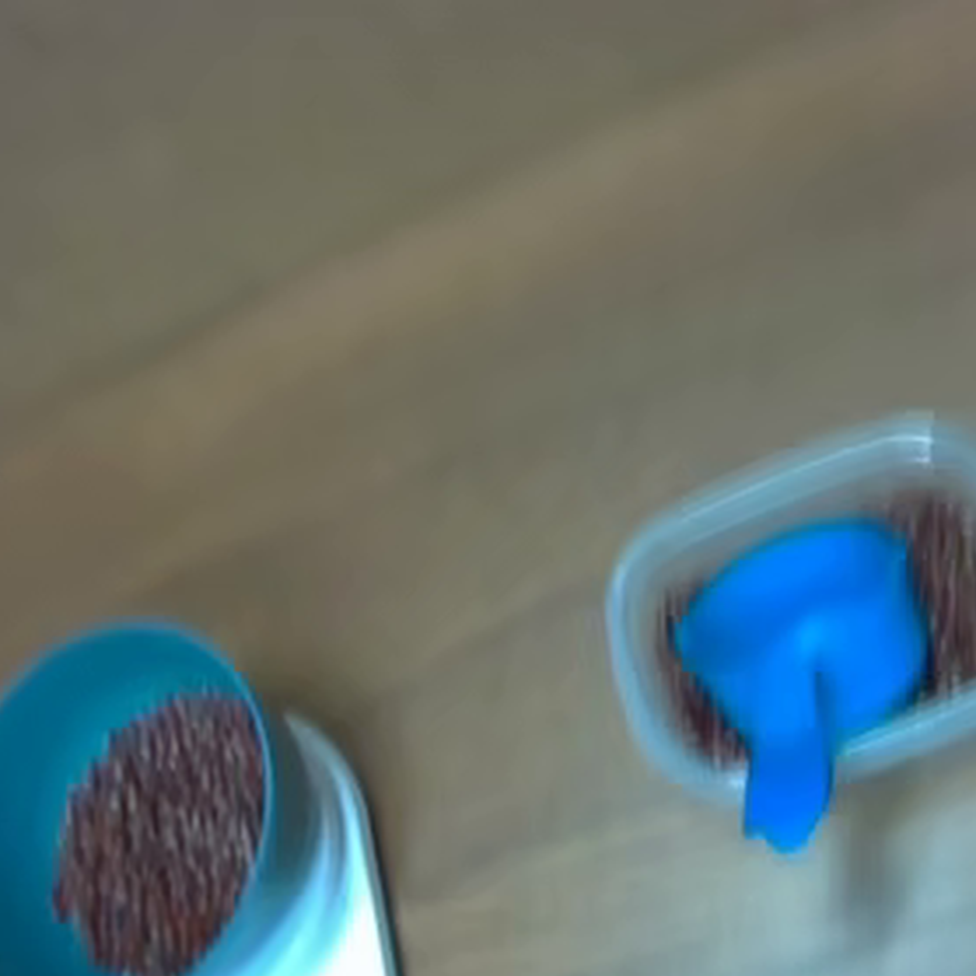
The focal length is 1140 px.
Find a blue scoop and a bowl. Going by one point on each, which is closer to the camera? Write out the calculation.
Blue scoop: pixel (799, 641), depth ≈ 41.2 cm
Bowl: pixel (106, 676), depth ≈ 51.0 cm
Depths: 41.2 < 51.0
Answer: blue scoop
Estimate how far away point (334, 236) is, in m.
0.645
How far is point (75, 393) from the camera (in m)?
0.690
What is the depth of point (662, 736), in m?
0.423
